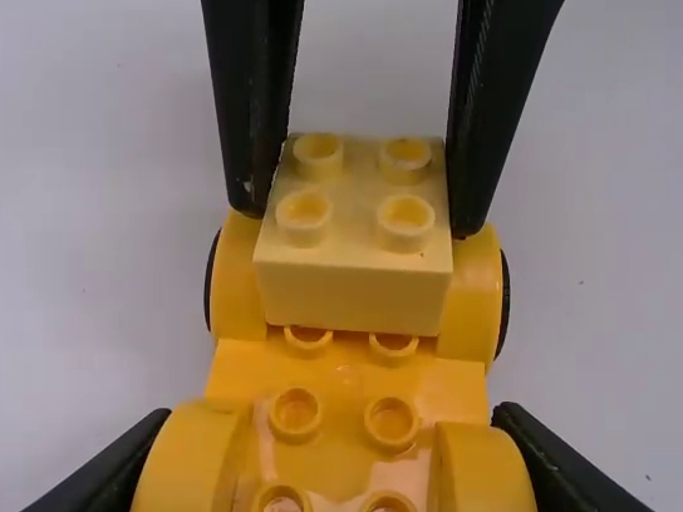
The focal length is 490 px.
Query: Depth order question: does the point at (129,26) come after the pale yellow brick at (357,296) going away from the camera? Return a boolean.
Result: True
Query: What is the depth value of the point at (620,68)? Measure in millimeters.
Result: 204 millimeters.
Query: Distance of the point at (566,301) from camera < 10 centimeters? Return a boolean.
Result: False
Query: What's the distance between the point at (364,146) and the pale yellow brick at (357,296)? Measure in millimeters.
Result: 33 millimeters.
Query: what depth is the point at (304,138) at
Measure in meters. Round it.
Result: 0.10 meters.
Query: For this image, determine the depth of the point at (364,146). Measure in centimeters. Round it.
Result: 10 centimeters.
